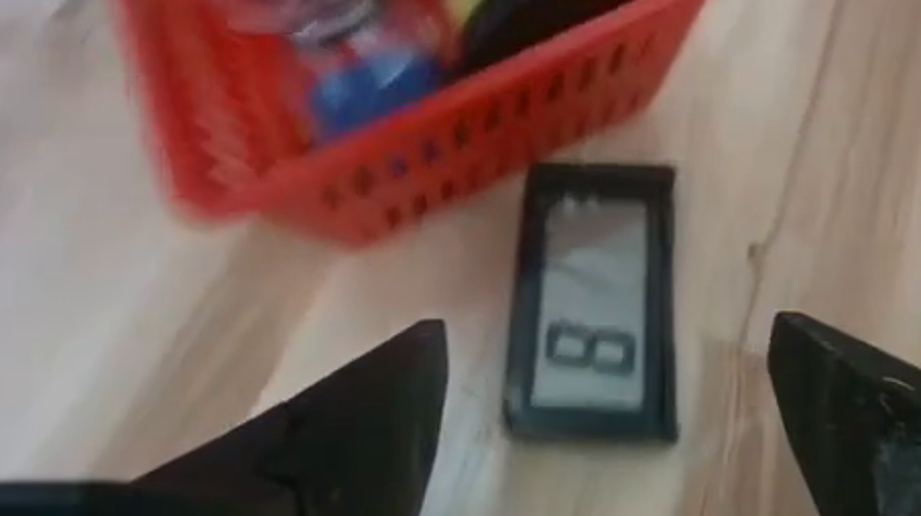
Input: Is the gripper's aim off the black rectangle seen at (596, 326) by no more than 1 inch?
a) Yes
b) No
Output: a)
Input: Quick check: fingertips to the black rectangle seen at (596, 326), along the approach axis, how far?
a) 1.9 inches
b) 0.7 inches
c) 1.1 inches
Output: c)
